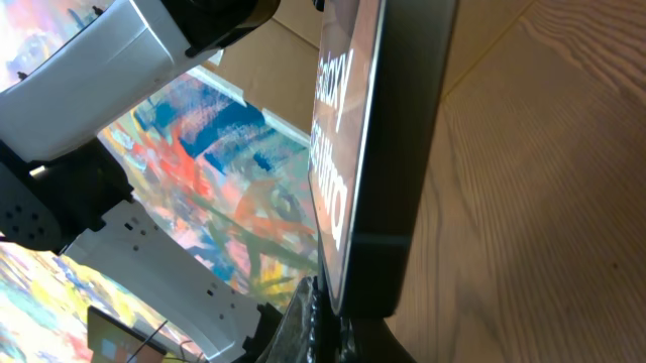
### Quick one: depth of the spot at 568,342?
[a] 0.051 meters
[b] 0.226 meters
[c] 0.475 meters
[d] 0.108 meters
b

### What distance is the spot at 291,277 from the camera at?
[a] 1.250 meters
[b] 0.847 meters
a

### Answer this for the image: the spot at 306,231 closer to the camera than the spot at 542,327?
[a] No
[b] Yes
a

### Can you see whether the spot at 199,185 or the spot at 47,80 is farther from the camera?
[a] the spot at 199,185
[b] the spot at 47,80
a

